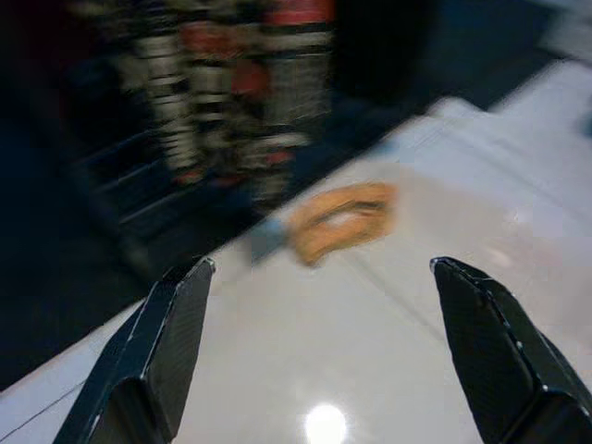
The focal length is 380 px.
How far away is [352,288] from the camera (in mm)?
876

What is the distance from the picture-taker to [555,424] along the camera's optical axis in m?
0.07

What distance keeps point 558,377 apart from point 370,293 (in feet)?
2.70

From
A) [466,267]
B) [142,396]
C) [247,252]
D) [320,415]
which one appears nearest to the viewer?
[142,396]

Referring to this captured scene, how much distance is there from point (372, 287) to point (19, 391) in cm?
72.1

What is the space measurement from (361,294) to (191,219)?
44.5 centimetres

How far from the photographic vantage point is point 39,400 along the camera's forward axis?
2.233 ft

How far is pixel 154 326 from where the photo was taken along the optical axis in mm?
74

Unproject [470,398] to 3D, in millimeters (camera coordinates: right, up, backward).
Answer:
(40, -41, -89)

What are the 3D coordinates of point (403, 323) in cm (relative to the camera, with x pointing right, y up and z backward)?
(22.8, -22.2, -83.5)

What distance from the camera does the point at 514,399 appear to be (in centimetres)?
7.2

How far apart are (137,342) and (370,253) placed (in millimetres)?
889

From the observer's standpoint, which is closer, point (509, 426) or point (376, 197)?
point (509, 426)

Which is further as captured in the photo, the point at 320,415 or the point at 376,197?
the point at 376,197

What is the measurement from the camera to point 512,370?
0.07m

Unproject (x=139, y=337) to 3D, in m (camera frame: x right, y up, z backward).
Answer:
(-0.030, -0.022, -0.071)

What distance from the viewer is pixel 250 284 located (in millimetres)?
859

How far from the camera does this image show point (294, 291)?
857mm

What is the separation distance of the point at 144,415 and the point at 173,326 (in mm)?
17

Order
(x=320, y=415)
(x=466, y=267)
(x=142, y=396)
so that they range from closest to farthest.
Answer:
(x=142, y=396)
(x=466, y=267)
(x=320, y=415)

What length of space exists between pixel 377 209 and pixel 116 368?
964mm

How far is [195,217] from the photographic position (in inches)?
36.89
